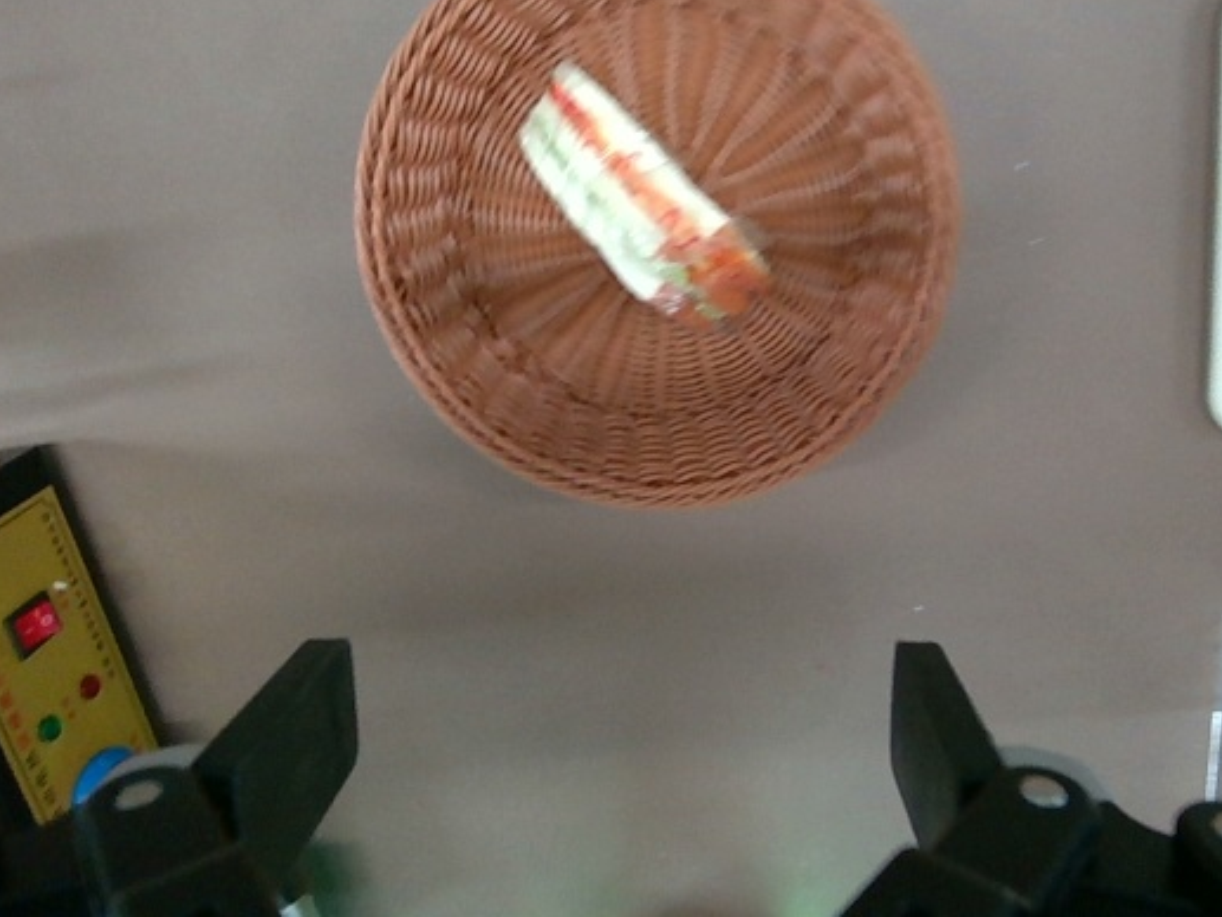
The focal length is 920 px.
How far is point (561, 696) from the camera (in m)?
0.593
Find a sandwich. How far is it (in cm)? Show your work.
Position in the image: (644, 228)
Opposite edges: (593, 244), (676, 163)
Size in the image = √((676 − 593)² + (244 − 163)²) = 116 px
Physical size ≈ 5.2 cm
Distance from the camera = focal length × physical size / size in the image = 920 × 5.2 / 116 = 41.2 cm
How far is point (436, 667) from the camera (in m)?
0.586
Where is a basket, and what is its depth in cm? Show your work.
Position in the image: (424, 341)
Opposite edges: (355, 207), (958, 207)
Size in the image = 958 − 355 = 603 px
Physical size ≈ 29.1 cm
Distance from the camera = focal length × physical size / size in the image = 920 × 29.1 / 603 = 44.4 cm
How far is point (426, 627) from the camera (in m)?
0.576
